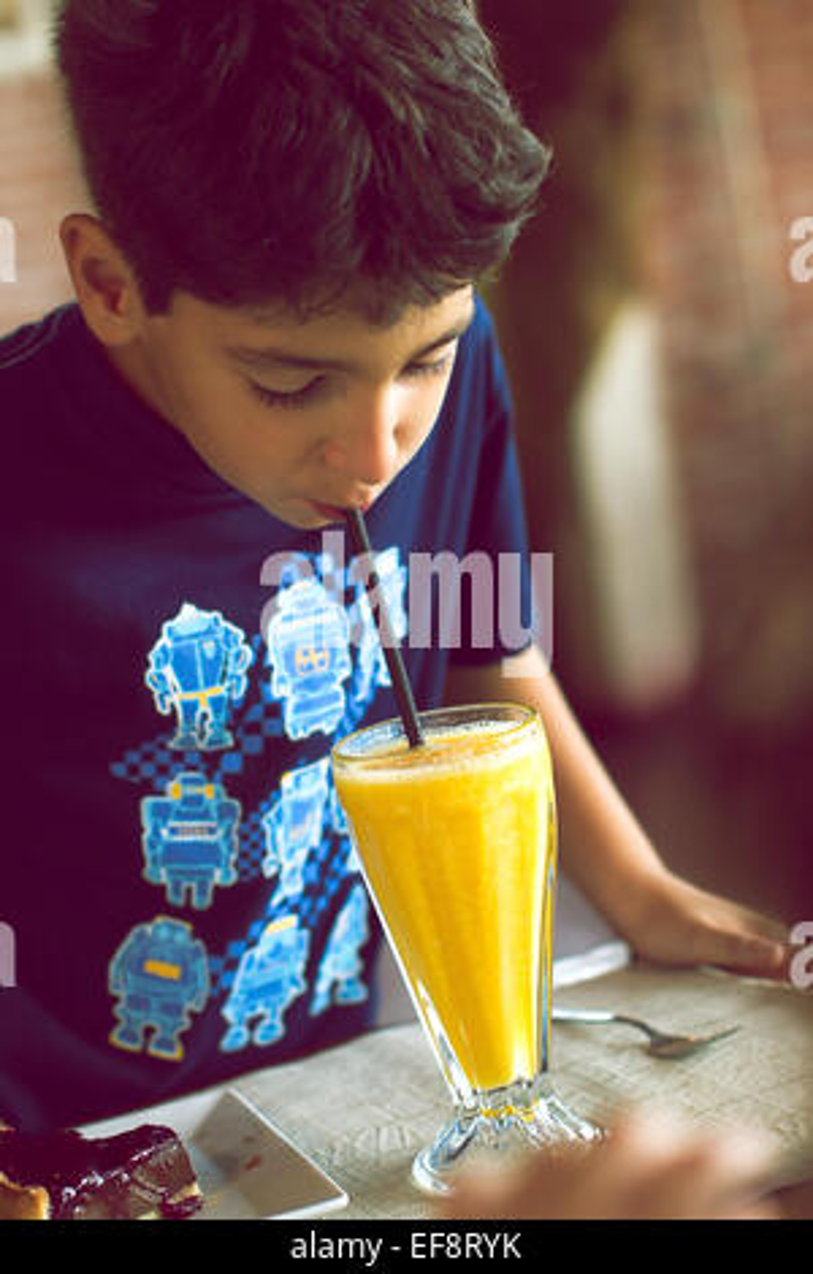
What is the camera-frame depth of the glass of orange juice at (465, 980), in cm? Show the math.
Opposite edges: (428, 713), (514, 1152)
True span across the view ≈ 27.9 cm
Span in pixels = √((514 − 428)² + (1152 − 713)²) = 447 px
Focal length ≈ 1430 px
Depth = focal length × true span / span in pixels = 1430 × 27.9 / 447 = 89.3 cm
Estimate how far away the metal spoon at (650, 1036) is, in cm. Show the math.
Opposite edges: (552, 1013), (731, 1036)
True span across the view ≈ 12.0 cm
Span in pixels = √((731 − 552)² + (1036 − 1013)²) = 180 px
Depth = focal length × true span / span in pixels = 1430 × 12.0 / 180 = 95.3 cm
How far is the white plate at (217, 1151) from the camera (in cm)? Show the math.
Opposite edges: (80, 1131), (347, 1204)
True span across the view ≈ 17.0 cm
Span in pixels = √((347 − 80)² + (1204 − 1131)²) = 277 px
Depth = focal length × true span / span in pixels = 1430 × 17.0 / 277 = 87.8 cm
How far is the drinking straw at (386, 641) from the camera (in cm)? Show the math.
Opposite edges: (351, 509), (417, 746)
True span across the view ≈ 15.7 cm
Span in pixels = √((417 − 351)² + (746 − 509)²) = 246 px
Depth = focal length × true span / span in pixels = 1430 × 15.7 / 246 = 91.3 cm
